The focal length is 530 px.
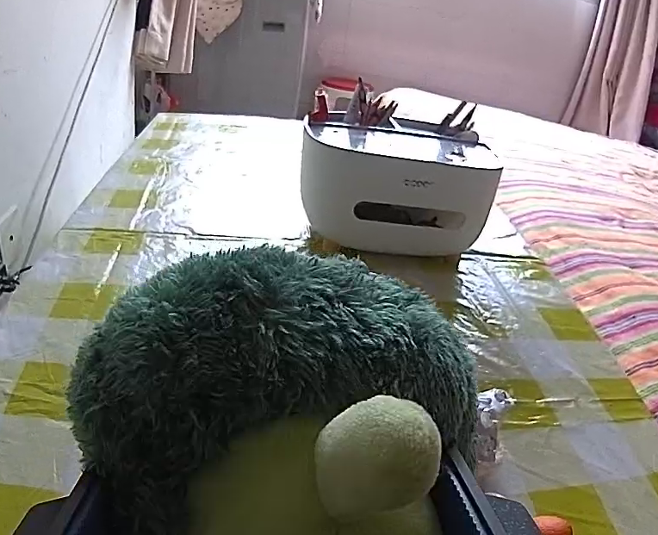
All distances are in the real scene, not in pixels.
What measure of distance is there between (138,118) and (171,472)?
5.820 ft

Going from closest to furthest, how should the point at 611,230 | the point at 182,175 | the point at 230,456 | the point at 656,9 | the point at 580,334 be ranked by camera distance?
the point at 230,456 < the point at 580,334 < the point at 182,175 < the point at 611,230 < the point at 656,9

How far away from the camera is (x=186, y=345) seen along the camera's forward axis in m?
0.099

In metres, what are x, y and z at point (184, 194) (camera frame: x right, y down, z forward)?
(-0.177, -0.093, 0.640)

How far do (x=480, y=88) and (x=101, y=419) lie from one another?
2.983m

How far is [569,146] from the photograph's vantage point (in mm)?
1249

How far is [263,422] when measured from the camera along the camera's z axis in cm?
9.5

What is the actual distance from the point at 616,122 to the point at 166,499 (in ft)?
10.200

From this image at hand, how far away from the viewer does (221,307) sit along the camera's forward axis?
0.342ft

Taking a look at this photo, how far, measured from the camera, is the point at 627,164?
122.8cm

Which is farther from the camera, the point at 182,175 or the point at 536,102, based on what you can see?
the point at 536,102

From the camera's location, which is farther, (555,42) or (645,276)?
(555,42)

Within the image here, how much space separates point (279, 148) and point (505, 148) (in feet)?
1.717

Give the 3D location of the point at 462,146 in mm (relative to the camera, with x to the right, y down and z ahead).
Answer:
(146, -132, 556)

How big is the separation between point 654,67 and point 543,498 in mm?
3053

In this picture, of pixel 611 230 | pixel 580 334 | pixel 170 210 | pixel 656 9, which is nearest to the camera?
pixel 580 334

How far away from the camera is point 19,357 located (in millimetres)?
339

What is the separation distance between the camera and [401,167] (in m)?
0.489

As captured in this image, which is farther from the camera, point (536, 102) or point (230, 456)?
point (536, 102)

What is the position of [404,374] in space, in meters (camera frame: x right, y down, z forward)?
(0.016, 0.021, 0.106)

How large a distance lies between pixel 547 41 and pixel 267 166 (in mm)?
2560

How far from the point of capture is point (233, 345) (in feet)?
0.328

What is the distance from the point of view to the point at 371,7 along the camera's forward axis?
8.181 ft
